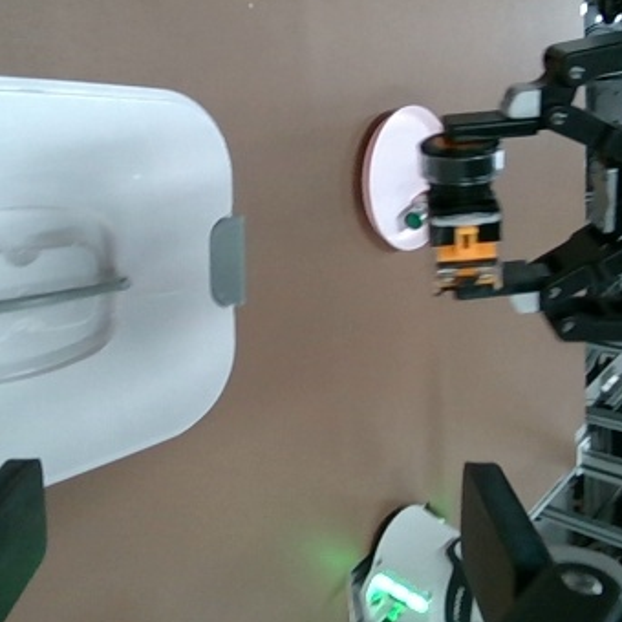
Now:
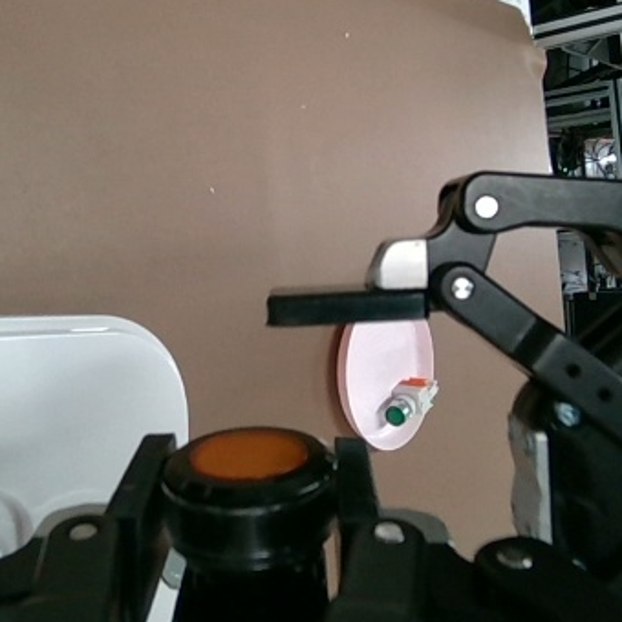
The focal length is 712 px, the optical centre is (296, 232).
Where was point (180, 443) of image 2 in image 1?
[226, 197]
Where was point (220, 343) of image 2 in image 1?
[258, 143]
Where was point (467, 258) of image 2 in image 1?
moved
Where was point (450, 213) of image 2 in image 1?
moved
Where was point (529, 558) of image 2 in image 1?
on the gripper
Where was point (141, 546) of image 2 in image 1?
on the gripper
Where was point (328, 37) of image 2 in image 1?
out of view
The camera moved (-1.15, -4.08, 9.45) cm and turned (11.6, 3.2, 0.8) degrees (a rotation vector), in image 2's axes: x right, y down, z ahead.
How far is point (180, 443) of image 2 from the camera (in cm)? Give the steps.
In image 1: (226, 197)
Lens distortion: small
Without the rotation = (226, 197) rotated by (-11.6, -3.2, -0.8) degrees = (185, 344)
Shift in y = 344 - 443 = -99 px
Pixels from centre = 344 - 232 = 112 px
Depth = (focal length * move down - pixels from centre * move ahead) / shift = (712 * (-4.08) - 112 * 9.45) / (-99) = (-2904.96 - 1058.4) / (-99) = -3963.36 / (-99) = 40.0 cm
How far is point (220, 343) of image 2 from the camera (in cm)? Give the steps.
In image 1: (258, 143)
Lens distortion: small
Without the rotation = (258, 143) rotated by (-11.6, -3.2, -0.8) degrees = (218, 288)
Shift in y = 288 - 343 = -55 px
Pixels from centre = 288 - 232 = 56 px
Depth = (focal length * move down - pixels from centre * move ahead) / shift = (712 * (-4.08) - 56 * 9.45) / (-55) = (-2904.96 - 529.2) / (-55) = -3434.16 / (-55) = 62.4 cm
